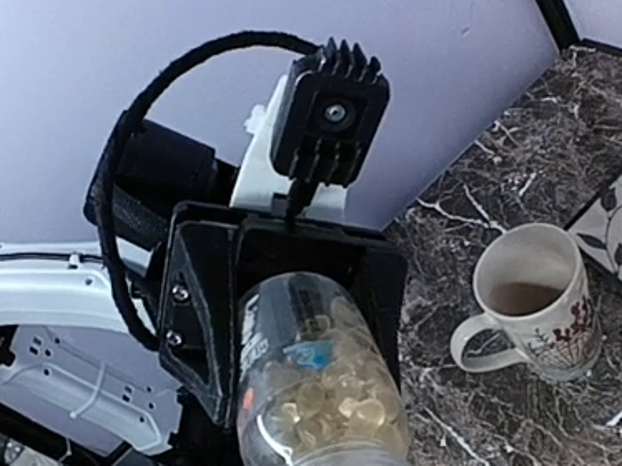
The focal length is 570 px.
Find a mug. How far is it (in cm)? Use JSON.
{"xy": [531, 278], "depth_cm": 47.6}
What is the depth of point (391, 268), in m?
0.23
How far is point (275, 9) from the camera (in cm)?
63.3
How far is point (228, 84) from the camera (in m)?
0.66
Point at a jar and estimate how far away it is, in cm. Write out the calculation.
Location: (320, 416)
Opposite edges: (241, 439), (399, 400)
Size in the image = √((399 - 241)² + (439 - 400)²) = 163 px
True size ≈ 4.6 cm
Depth = focal length · true size / size in the image = 570 · 4.6 / 163 = 16.1 cm
